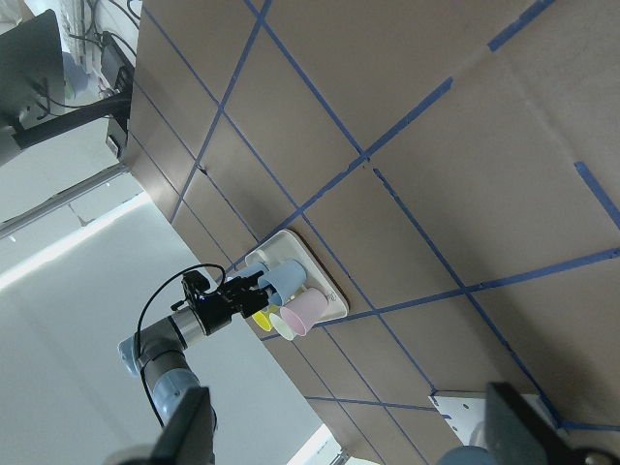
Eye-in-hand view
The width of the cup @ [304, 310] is 10 centimetres.
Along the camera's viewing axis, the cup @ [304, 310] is 94 centimetres out.
